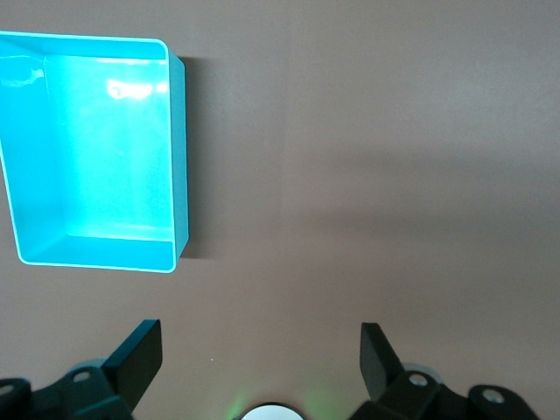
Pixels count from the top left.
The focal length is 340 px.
Relative to where the gripper currently aims, the turquoise bin at (179, 157) lies 148 mm left and 116 mm up.
Along the tool axis, the turquoise bin at (179, 157) sits beyond the tool tip by 367 mm.
